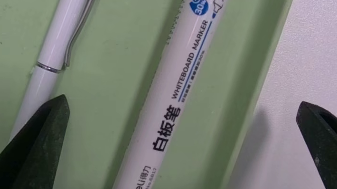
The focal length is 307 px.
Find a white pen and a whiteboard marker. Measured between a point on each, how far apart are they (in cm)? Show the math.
White pen: pixel (59, 44), depth ≈ 11.4 cm
Whiteboard marker: pixel (166, 109), depth ≈ 11.5 cm
Difference in the image plane ≈ 4.7 cm
Depth difference = 11.5 − 11.4 = 0.1 cm
Straight-line distance = √(difference in the image plane² + depth difference²) = √(4.7² + 0.1²) = 4.7 cm
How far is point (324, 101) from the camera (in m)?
0.14
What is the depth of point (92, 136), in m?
0.13
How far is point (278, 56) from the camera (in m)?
0.14
